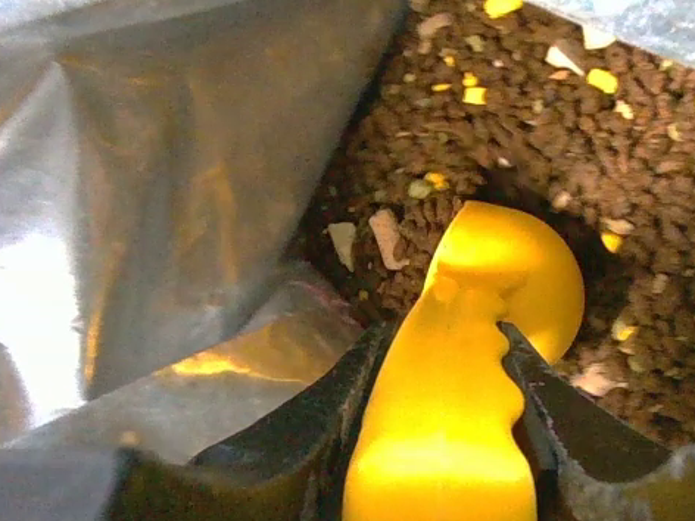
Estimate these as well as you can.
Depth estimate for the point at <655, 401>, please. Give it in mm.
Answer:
~172 mm
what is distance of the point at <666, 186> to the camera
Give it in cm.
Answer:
~17.4 cm
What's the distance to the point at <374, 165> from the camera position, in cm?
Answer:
~25.2 cm
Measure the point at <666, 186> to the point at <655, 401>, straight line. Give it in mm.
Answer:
~63 mm
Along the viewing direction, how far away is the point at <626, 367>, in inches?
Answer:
~7.0 in
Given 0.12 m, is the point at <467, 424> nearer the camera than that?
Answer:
yes
